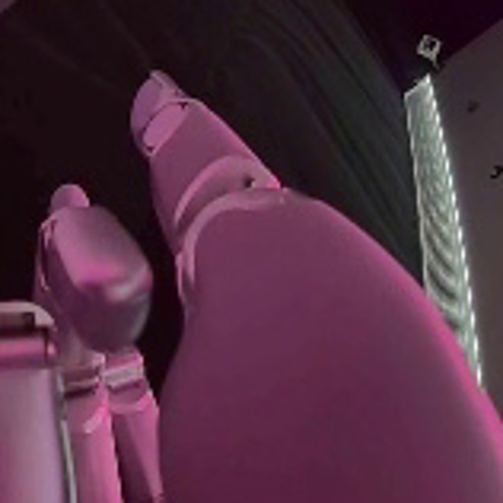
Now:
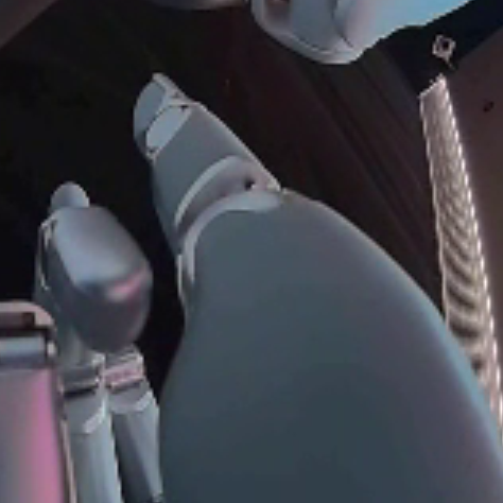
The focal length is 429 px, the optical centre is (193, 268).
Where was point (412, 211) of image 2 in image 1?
[395, 209]
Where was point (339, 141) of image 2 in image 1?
[322, 138]
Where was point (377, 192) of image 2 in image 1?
[359, 189]
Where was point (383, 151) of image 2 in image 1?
[367, 149]
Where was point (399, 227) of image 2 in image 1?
[381, 225]
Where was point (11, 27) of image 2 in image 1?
out of view
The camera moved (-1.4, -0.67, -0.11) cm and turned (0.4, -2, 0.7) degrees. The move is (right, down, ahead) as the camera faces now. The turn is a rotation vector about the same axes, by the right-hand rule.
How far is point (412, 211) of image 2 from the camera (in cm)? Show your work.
Same point in image 1: (395, 209)
Lens distortion: too large to triangulate
Depth ≈ 182.5 cm
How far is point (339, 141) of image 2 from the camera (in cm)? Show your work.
Same point in image 1: (322, 138)
Lens distortion: too large to triangulate
Depth ≈ 151.4 cm
